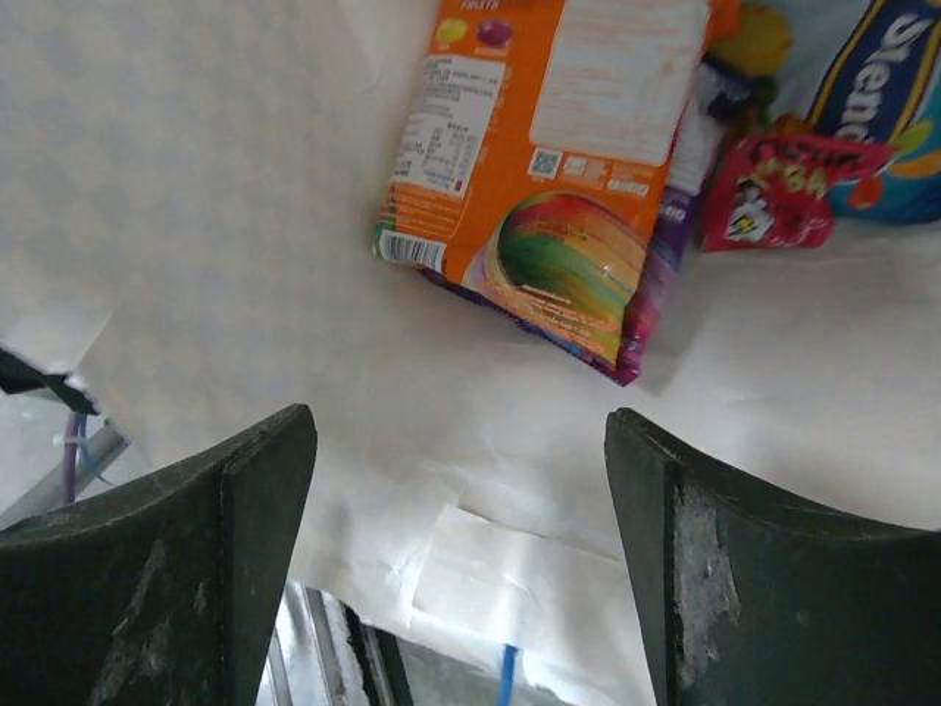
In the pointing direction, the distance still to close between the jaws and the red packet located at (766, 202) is 12 cm.
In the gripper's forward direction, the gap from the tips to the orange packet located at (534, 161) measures 13 cm.
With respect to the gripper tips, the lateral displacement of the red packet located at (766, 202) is 12 cm right.
